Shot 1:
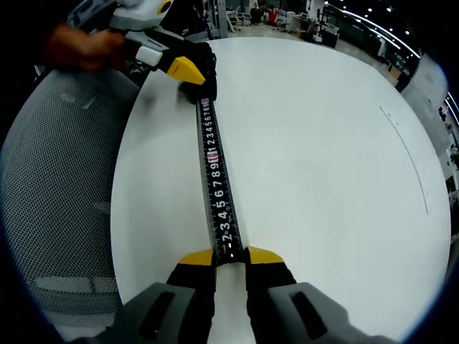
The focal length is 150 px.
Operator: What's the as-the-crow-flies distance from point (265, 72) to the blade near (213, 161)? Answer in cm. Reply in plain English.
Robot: The real-world distance between point (265, 72) and the blade near (213, 161) is approximately 23.6 centimeters.
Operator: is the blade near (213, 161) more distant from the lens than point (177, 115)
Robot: No.
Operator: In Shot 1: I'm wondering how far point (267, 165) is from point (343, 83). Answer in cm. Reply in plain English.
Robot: The direct distance between point (343, 83) and point (267, 165) works out to 33.8 centimeters.
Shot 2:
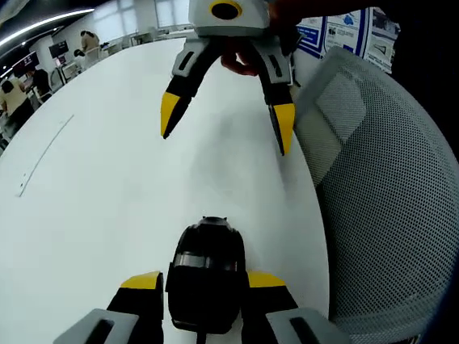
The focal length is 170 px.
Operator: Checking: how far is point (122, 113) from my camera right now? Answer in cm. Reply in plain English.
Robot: Looking through the camera, point (122, 113) is about 32.1 centimeters away.
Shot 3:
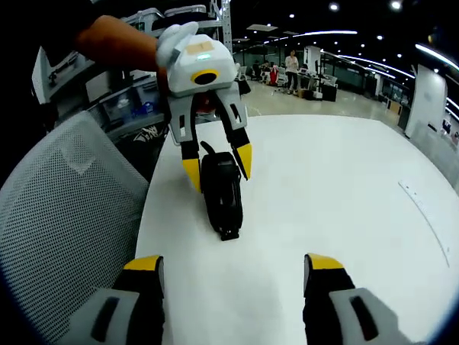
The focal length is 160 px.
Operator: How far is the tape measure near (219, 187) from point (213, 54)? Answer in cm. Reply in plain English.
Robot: The estimated distance from point (213, 54) to the tape measure near (219, 187) is 14.1 centimeters.
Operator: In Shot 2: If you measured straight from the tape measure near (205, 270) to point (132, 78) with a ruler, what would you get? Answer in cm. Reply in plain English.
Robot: Straight-line distance, the tape measure near (205, 270) to point (132, 78): 64.3 centimeters.
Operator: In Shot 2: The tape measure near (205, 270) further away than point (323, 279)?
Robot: No.
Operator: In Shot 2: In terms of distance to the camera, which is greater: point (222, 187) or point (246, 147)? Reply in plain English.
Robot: Between point (222, 187) and point (246, 147), the object deeper in the scene is point (246, 147).
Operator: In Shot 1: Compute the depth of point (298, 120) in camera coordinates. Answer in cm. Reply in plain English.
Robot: Point (298, 120) lies at roughly 18.8 centimeters from the camera.
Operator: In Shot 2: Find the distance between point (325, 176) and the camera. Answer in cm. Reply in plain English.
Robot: From where the picture was taken, point (325, 176) is about 24.7 centimeters away.
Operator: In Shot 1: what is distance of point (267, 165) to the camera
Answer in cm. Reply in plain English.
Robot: The distance between the lens and point (267, 165) is 16.2 centimeters.
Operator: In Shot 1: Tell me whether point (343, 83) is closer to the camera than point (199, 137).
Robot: No.
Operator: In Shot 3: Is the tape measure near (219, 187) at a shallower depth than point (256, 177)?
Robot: Yes.
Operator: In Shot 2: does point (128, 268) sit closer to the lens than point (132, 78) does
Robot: Yes.
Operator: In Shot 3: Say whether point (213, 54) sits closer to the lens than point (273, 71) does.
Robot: Yes.
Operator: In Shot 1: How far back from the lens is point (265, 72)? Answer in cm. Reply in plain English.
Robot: From the lens, point (265, 72) is about 24.8 centimeters away.
